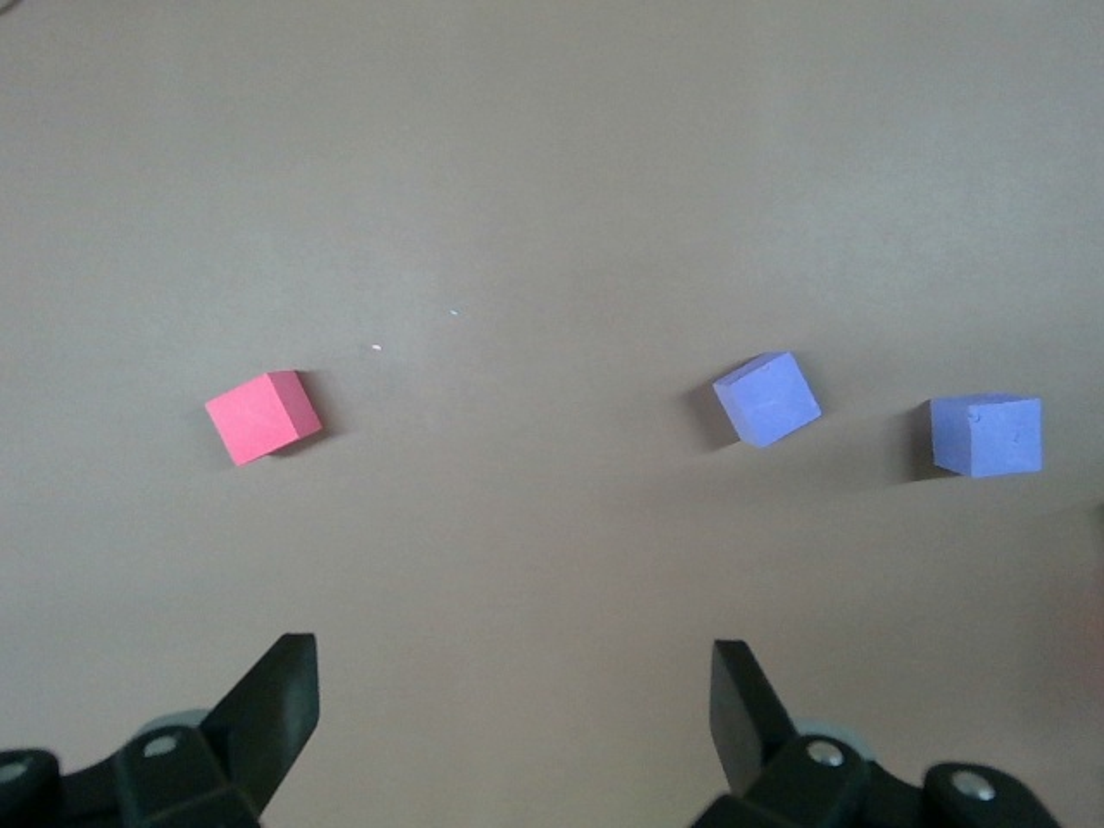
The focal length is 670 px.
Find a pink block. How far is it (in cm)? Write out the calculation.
Location: (266, 413)
Endpoints: (221, 435), (305, 395)
Apparent size = √((305 − 221)² + (435 − 395)²) = 93 px
Physical size ≈ 7.6 cm
Depth = focal length × physical size ÷ apparent size = 670 × 7.6 ÷ 93 = 54.8 cm
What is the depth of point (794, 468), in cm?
62.0
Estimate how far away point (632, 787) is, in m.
0.653
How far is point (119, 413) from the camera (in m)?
0.610
